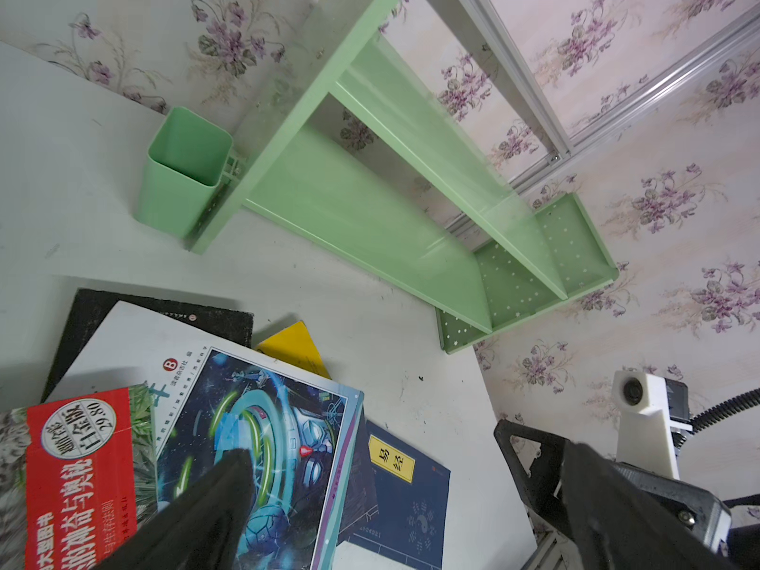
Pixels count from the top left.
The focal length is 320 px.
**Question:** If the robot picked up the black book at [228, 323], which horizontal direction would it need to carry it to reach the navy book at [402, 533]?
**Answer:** right

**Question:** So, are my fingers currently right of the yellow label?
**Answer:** yes

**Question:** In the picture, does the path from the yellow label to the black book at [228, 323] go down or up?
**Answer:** up

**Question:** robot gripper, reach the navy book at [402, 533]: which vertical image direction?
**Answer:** down

